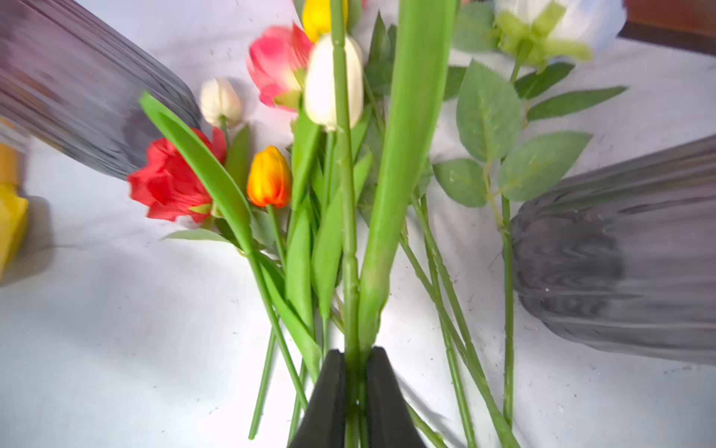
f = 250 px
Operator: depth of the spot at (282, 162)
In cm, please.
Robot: About 19.1 centimetres from the camera.
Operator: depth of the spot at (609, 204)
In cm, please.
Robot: About 11.5 centimetres from the camera.
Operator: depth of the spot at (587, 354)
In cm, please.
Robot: About 17.4 centimetres from the camera.
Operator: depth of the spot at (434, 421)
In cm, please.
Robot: About 17.6 centimetres from the camera.
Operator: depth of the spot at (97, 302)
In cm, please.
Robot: About 22.3 centimetres from the camera.
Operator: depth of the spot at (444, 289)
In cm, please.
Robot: About 19.2 centimetres from the camera.
